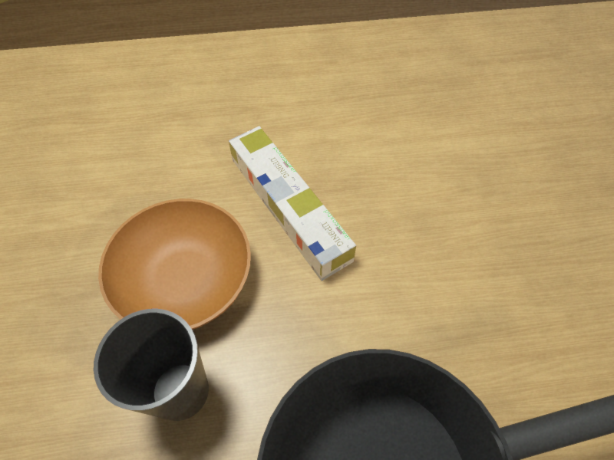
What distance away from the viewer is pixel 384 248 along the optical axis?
1.658 feet

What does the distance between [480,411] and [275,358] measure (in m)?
0.186

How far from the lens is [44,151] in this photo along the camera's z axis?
0.574 meters

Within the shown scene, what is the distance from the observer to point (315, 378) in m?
0.360

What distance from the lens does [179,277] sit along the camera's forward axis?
48.4cm

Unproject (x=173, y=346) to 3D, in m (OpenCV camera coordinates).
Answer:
(-0.112, 0.098, 0.404)

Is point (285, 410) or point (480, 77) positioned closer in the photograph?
point (285, 410)

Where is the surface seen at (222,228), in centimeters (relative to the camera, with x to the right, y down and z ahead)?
(-8.7, -0.1, 49.4)

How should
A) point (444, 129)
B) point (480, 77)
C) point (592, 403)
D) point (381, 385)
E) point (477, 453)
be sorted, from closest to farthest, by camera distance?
point (592, 403) → point (477, 453) → point (381, 385) → point (444, 129) → point (480, 77)

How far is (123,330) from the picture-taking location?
0.357 m

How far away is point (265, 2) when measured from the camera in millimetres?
2162

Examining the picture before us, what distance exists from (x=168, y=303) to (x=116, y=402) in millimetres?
154

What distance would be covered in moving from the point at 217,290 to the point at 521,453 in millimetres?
293

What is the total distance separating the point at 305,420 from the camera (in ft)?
1.357

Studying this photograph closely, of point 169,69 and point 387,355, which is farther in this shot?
point 169,69

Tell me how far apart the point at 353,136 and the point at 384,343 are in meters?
0.258

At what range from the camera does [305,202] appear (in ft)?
1.612
